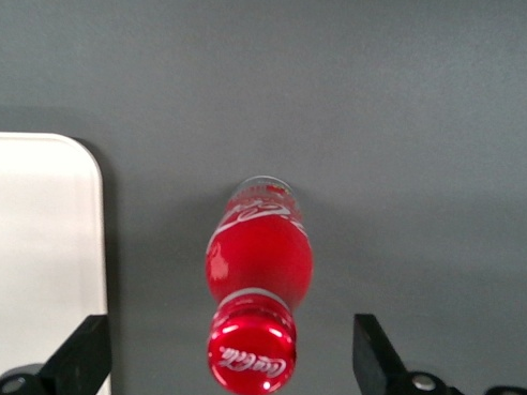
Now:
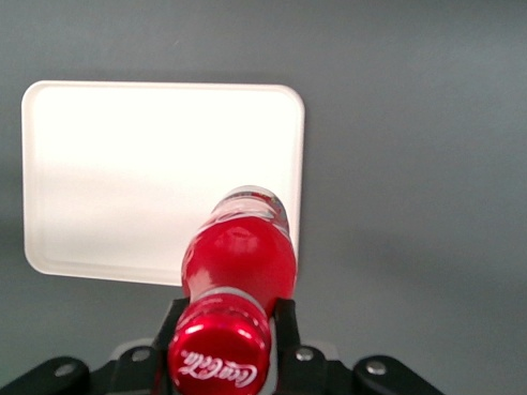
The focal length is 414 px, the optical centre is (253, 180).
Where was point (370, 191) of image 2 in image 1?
hidden
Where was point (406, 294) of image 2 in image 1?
out of view
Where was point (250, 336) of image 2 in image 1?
moved
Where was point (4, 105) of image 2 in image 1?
out of view
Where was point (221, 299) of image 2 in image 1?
moved
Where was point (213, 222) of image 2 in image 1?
moved
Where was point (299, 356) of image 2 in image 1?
on the gripper
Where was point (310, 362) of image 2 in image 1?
on the gripper
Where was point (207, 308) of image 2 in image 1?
moved
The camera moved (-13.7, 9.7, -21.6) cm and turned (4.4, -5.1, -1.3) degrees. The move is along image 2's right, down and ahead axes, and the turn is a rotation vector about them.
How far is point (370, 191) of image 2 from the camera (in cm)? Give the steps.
In image 1: hidden, so can't triangulate
Estimated depth ≈ 50.9 cm
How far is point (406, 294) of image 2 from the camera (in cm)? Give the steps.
In image 1: out of view, so can't triangulate
Estimated depth ≈ 51.5 cm
